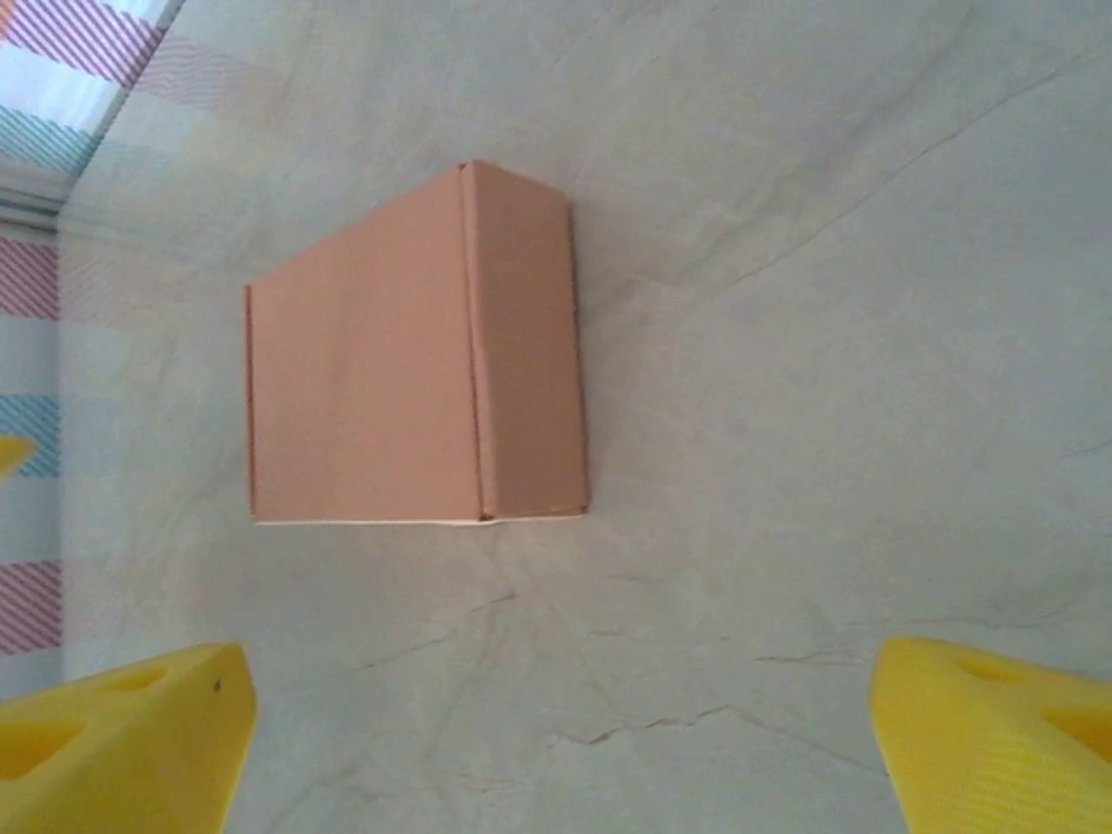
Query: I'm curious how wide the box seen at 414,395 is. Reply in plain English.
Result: For the box seen at 414,395, the width is 99 mm.
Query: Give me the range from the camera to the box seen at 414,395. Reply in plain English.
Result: The box seen at 414,395 has a depth from the camera of 206 mm.
